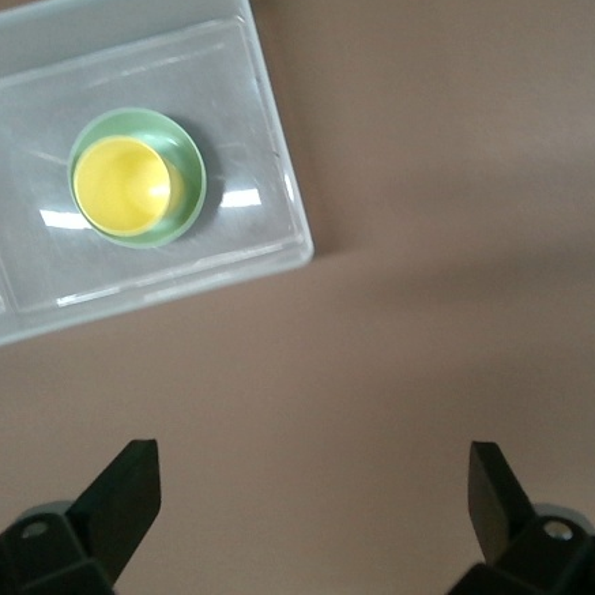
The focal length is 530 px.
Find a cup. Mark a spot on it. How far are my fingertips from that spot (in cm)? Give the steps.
Where the fingertips would meet: pixel (314, 473), depth ≈ 16.4 cm
Cup: pixel (123, 185), depth ≈ 44.4 cm
Forward = object depth - fingertip depth = 44.4 - 16.4 = 28.0 cm
Right of the fingertips ≈ -17.9 cm
Down from the fingertips ≈ -13.7 cm
Total distance = sqrt(forward^2 + right^2 + down^2) = sqrt(28.0^2 + (-17.9)^2 + (-13.7)^2) = 35.9 cm
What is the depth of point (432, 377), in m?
0.540
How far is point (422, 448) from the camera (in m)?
0.550
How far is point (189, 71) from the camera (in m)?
0.489
